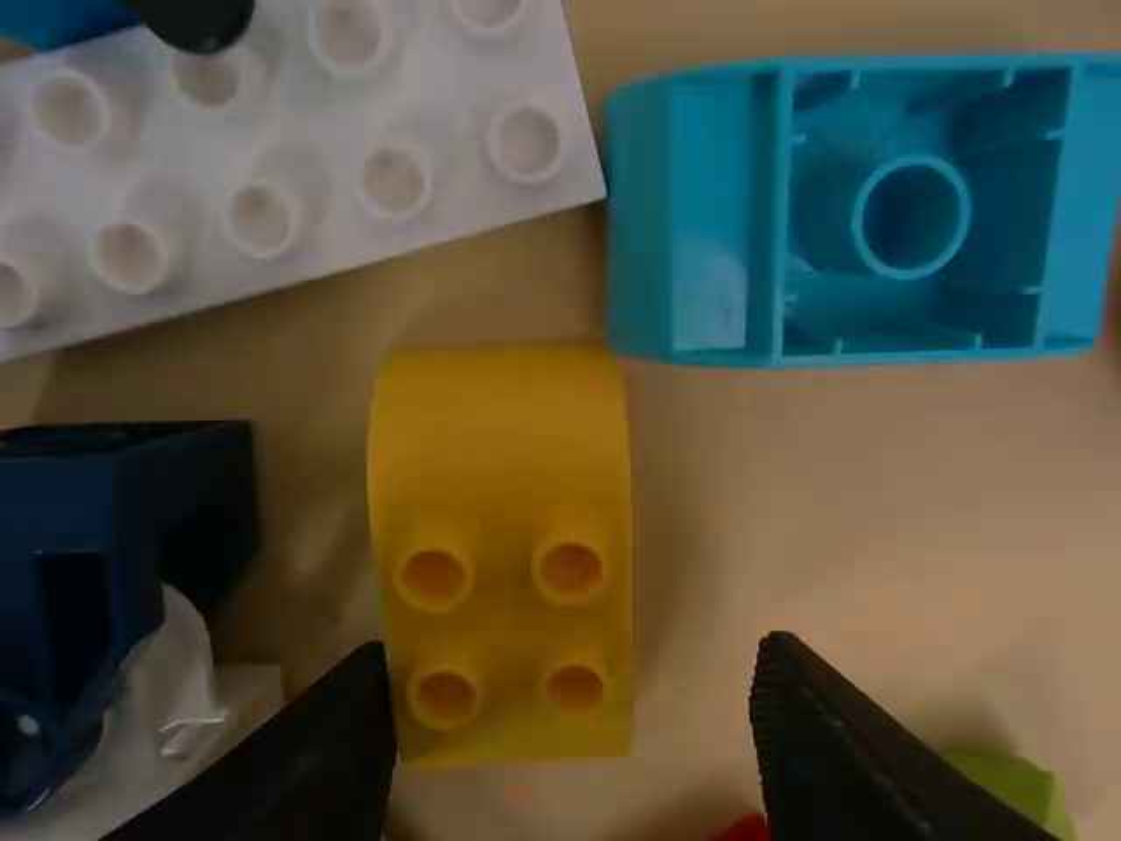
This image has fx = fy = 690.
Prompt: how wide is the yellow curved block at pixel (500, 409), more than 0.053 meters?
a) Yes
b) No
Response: b

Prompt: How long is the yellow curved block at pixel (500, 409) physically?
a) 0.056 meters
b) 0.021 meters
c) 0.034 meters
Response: a

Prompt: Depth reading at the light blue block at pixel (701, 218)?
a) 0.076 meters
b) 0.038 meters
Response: a

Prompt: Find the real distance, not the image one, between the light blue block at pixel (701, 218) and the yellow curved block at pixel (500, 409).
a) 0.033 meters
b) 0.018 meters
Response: a

